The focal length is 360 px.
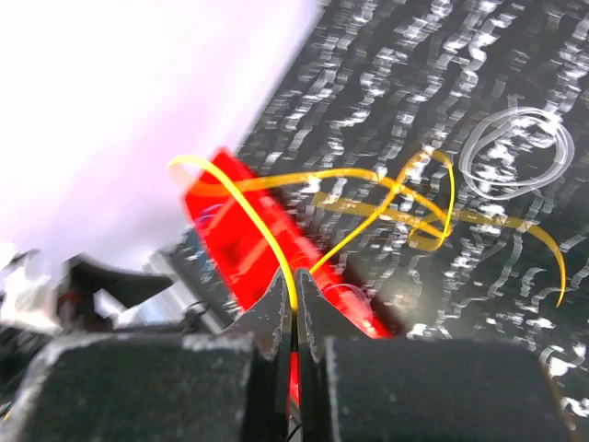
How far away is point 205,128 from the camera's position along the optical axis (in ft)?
2.653

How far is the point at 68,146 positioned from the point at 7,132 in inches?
3.47

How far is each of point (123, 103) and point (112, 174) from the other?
0.472 ft

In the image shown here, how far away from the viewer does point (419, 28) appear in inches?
24.98

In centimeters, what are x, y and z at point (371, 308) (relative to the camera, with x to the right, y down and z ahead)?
(11.1, 12.6, 54.4)

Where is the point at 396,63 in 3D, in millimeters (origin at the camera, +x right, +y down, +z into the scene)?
(176, -290, 642)

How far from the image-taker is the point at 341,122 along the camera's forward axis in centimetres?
67.3

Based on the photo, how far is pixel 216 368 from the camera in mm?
39

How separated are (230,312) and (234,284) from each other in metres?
0.112

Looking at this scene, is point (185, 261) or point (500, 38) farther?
point (185, 261)

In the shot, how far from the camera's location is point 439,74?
58.8cm

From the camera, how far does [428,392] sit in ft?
0.101

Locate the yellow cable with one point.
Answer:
[395,189]

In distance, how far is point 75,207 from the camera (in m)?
0.709

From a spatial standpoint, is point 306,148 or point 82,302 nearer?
point 82,302

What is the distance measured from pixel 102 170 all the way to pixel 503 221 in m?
0.709

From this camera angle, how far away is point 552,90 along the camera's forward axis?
0.487 m

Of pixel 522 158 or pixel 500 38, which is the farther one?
pixel 500 38
